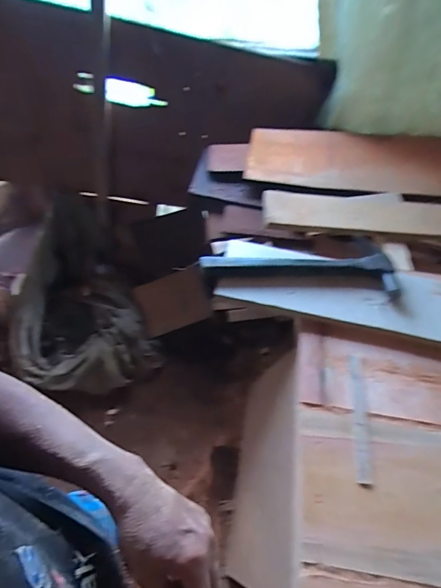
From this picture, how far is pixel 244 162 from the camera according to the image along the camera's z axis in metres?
1.018

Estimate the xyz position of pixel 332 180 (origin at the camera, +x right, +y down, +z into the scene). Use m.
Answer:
(0.307, -0.313, 0.994)

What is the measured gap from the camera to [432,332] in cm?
57.9

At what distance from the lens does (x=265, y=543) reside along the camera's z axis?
3.450ft

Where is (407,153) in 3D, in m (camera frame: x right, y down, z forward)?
(0.513, -0.385, 0.995)

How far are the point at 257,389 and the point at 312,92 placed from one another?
981 millimetres

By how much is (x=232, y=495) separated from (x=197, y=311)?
0.622m

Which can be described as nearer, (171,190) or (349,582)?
(349,582)

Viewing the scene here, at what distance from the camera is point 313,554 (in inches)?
15.47

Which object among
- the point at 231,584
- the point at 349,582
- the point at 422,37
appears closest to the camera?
the point at 349,582

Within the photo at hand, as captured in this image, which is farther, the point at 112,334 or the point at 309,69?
the point at 112,334

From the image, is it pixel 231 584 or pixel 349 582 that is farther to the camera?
pixel 231 584

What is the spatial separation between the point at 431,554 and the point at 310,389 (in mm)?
218

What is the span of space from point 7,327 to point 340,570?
1339 millimetres

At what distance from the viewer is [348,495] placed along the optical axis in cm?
43.0

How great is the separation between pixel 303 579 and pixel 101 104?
1192 millimetres

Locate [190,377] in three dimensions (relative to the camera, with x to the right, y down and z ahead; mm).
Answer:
(-119, 330, 1439)

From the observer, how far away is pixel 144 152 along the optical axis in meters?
1.228

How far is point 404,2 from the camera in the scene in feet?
2.480

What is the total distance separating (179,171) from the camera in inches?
50.49

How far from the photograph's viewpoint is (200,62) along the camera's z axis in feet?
3.241

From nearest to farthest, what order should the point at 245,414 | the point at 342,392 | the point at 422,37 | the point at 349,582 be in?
the point at 349,582 < the point at 342,392 < the point at 422,37 < the point at 245,414

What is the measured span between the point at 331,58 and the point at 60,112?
805 millimetres
